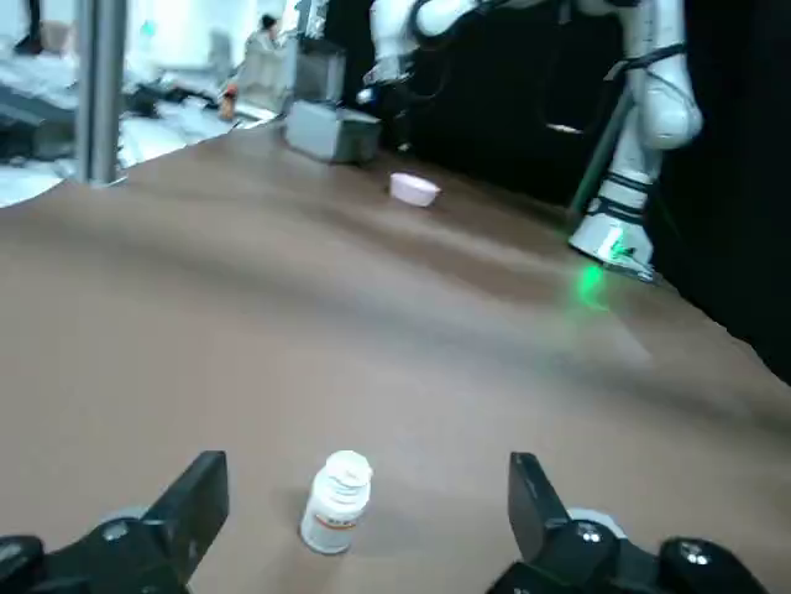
[request] Does the ray from the fingers go within 4 centimetres of the upright vitamin box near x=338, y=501?
[reply] no
